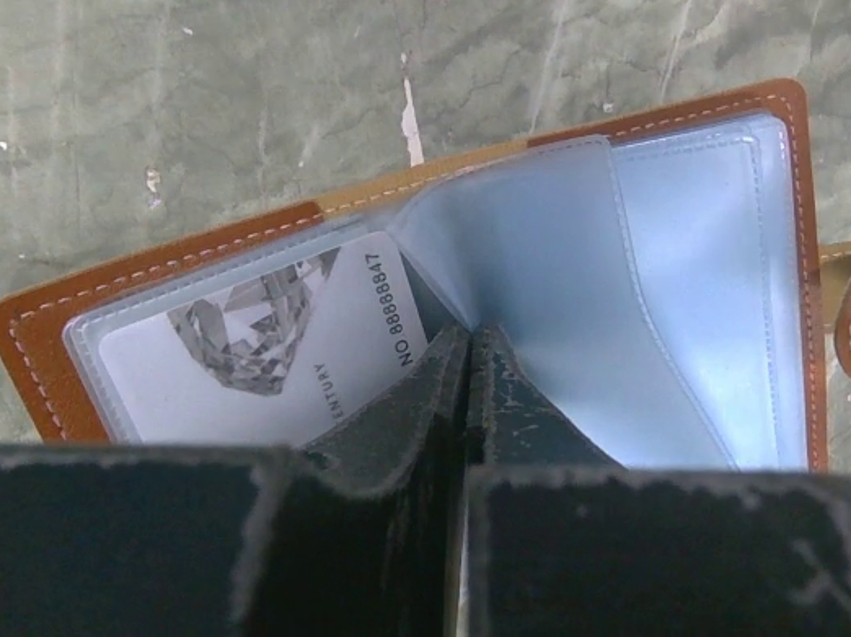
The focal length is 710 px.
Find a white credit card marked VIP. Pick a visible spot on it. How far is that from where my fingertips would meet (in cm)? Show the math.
Where the fingertips would meet: at (472, 333), depth ≈ 14.9 cm
White credit card marked VIP: at (261, 360), depth ≈ 12.6 cm
Ahead = object depth - fingertip depth = 12.6 - 14.9 = -2.3 cm
Right of the fingertips ≈ -3.7 cm
Down from the fingertips ≈ 0.2 cm
Straight-line distance = √(ahead² + right² + down²) = √((-2.3)² + (-3.7)² + 0.2²) = 4.4 cm
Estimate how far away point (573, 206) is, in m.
0.135
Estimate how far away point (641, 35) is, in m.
0.151
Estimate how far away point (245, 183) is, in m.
0.131
